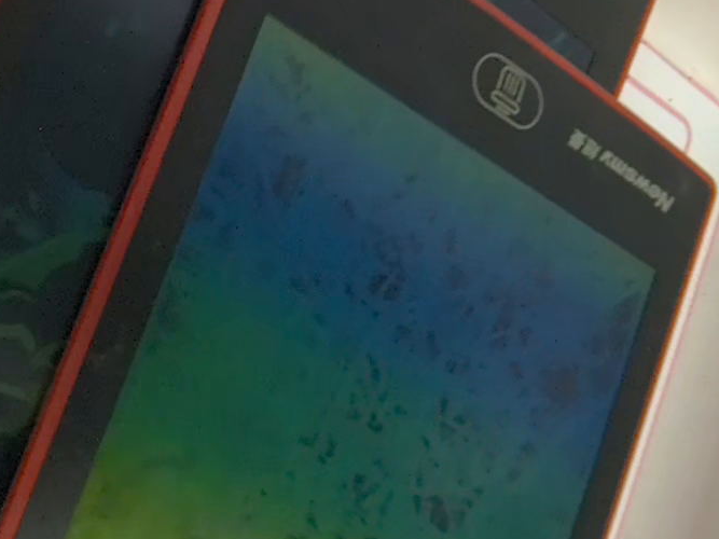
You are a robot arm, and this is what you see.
Estimate how far from the lens the top writing tablet seen at (335, 433) is.
A. 6.3 centimeters
B. 3.9 centimeters
C. 16.2 centimeters
D. 10.1 centimeters
Answer: C.
The top writing tablet seen at (335, 433) is how far from the point at (465, 519)?
A. 7.5 centimeters
B. 4.0 centimeters
Answer: B.
dist the point at (59, 165) to the point at (527, 498)?
A. 13.1 centimeters
B. 6.5 centimeters
C. 3.2 centimeters
D. 1.6 centimeters
Answer: A.
